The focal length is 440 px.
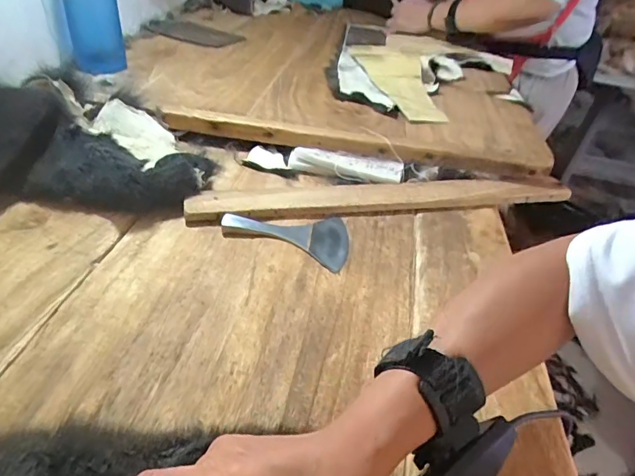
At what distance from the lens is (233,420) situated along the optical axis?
0.312 metres

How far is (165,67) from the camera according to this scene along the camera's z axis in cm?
74.9

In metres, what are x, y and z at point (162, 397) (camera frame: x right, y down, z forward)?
(-0.116, 0.120, 0.323)

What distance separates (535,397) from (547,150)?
0.377m

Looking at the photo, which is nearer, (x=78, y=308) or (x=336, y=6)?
(x=78, y=308)

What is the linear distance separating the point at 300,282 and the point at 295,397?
12.6 centimetres

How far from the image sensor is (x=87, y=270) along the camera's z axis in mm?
425

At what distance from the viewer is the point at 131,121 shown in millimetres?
579

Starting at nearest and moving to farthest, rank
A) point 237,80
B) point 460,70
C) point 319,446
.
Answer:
1. point 319,446
2. point 237,80
3. point 460,70

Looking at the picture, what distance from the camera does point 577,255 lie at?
28.4 centimetres

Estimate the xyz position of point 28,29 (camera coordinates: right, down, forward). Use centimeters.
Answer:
(-42.4, -30.6, 62.3)

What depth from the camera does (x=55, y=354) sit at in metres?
0.343

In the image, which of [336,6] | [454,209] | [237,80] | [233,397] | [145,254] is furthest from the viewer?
[336,6]

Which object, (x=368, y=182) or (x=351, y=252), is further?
(x=368, y=182)

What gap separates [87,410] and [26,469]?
7.0 centimetres

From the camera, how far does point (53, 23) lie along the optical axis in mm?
644

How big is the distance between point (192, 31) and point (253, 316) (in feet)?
2.789

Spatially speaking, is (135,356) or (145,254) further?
(145,254)

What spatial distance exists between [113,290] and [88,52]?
1.588 feet

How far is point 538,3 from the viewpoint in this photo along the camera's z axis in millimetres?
938

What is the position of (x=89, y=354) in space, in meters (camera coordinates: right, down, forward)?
(-0.184, 0.094, 0.344)

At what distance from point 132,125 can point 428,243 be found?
0.410 metres

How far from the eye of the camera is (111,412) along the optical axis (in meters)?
0.310
